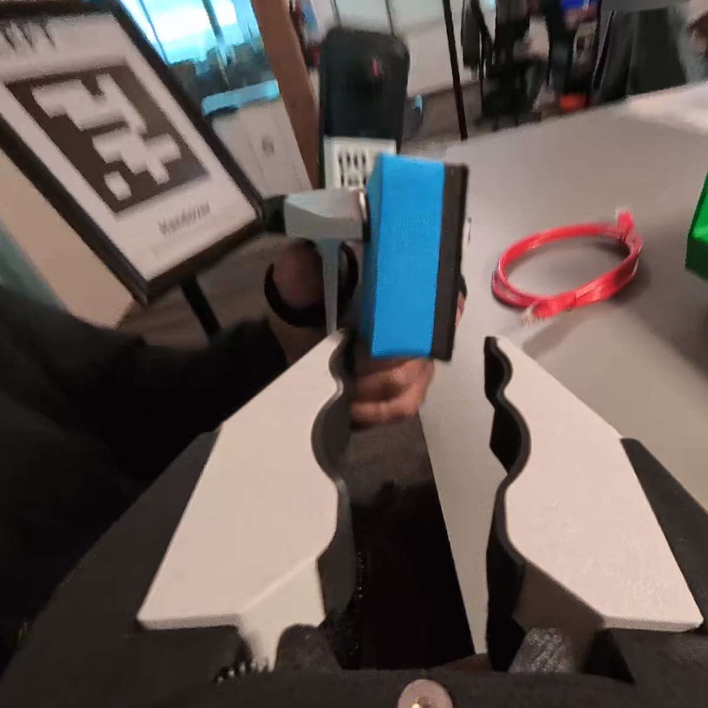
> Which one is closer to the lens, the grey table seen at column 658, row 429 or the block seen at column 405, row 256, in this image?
the block
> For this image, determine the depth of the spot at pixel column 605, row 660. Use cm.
5.6 centimeters
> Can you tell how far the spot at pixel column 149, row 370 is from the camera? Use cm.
36.4 centimeters
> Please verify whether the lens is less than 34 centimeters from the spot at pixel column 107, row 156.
no
